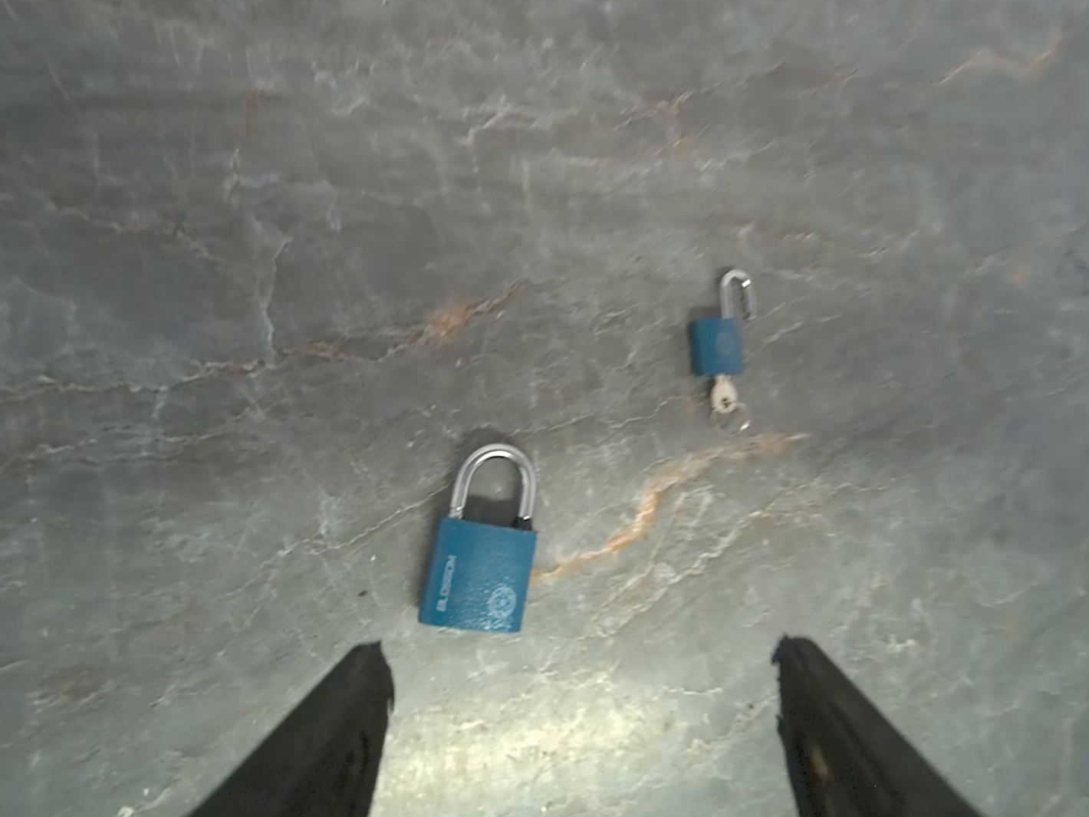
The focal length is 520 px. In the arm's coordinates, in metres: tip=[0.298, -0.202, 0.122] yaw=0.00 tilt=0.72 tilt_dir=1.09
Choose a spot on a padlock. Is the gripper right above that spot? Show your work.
Padlock: pixel (475, 594)
Where the gripper would land: (463, 579)
Error right in the picture ~ 0.005 m
Error up in the picture ~ -0.005 m
Picture right, in the arm's axes = (cos(yaw), sin(yaw)) = (cos(0.00), sin(0.00)) = (1.000, 0.000)
Picture up, in the arm's axes = (-sin(yaw), cos(yaw)) = (0.000, 1.000)
Move = error right * picture right + error up * picture up = 0.005 * (1.000, 0.000) + (-0.005) * (0.000, 1.000) = (0.005, -0.005) m
Target = tip + move = (0.298, -0.202) + (0.005, -0.005) = (0.303, -0.207) m
Distance to move = sqrt(0.005**2 + (-0.005)**2) = 0.007 m
Lined up (within 0.02 m)? 0.007 < 0.02, so yes
